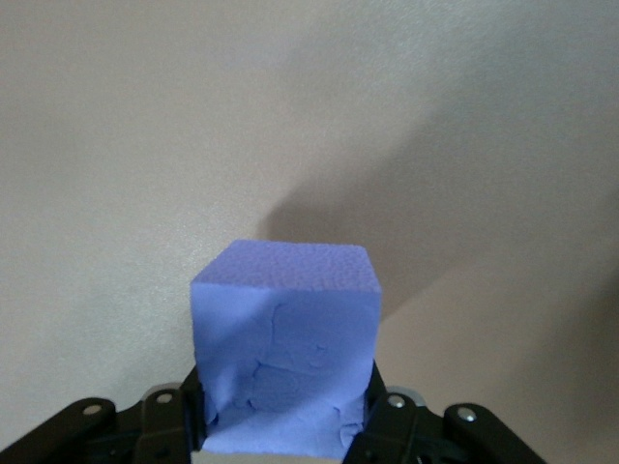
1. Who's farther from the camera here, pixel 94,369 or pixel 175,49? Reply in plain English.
From the camera's viewpoint, the farther of pixel 94,369 and pixel 175,49 is pixel 94,369.
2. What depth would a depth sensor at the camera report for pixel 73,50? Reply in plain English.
In this image, the depth of pixel 73,50 is roughly 0.178 m.
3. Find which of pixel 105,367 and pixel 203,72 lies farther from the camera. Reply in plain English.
Of pixel 105,367 and pixel 203,72, the one with the larger depth is pixel 105,367.
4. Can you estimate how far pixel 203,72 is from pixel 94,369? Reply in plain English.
The actual distance between pixel 94,369 and pixel 203,72 is close to 0.174 m.
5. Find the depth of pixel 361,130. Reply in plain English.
From the lens, pixel 361,130 is about 0.184 m away.
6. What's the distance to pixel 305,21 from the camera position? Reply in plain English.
The distance from the camera to pixel 305,21 is 0.174 m.
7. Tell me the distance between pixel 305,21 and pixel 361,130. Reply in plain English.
Pixel 305,21 and pixel 361,130 sit about 0.057 m from each other.
